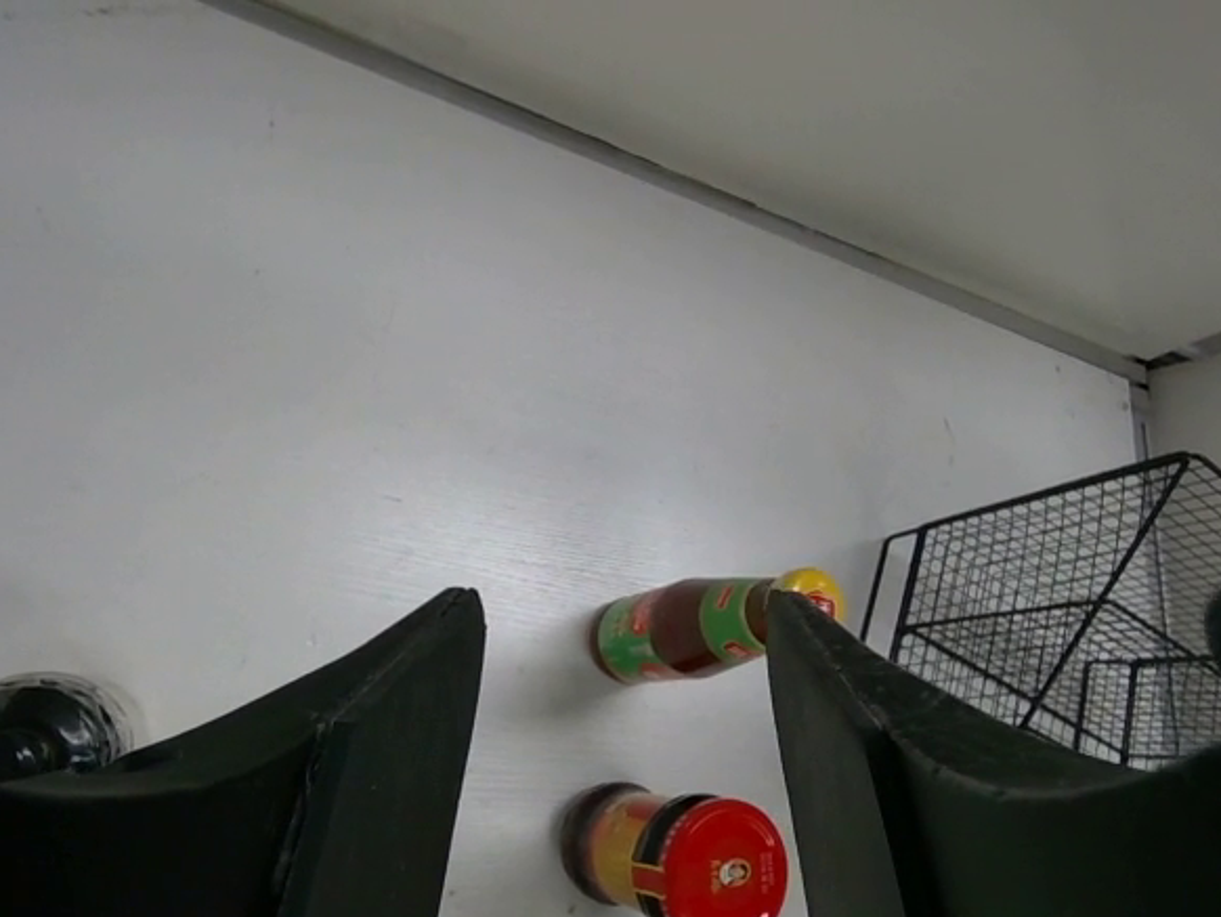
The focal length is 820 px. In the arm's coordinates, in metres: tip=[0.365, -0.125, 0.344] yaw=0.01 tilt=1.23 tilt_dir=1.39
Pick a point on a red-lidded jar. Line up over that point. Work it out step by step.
Red-lidded jar: at (695, 861)
Where the gripper would land: (353, 707)
Gap right in the image: about 0.130 m
Gap up in the image: about -0.069 m
Image right, in the arm's axes = (cos(yaw), sin(yaw)) = (cos(0.01), sin(0.01)) = (1.000, 0.010)
Image up, in the arm's axes = (-sin(yaw), cos(yaw)) = (-0.010, 1.000)
Move = gap right * image right + gap up * image up = 0.130 * (1.000, 0.010) + (-0.069) * (-0.010, 1.000) = (0.131, -0.068) m
Target = tip + move = (0.365, -0.125) + (0.131, -0.068) = (0.496, -0.193) m
Distance to move = sqrt(0.131^2 + (-0.068)^2) = 0.148 m
Lined up to begin with (within 0.02 m)? 0.148 >= 0.02, so no
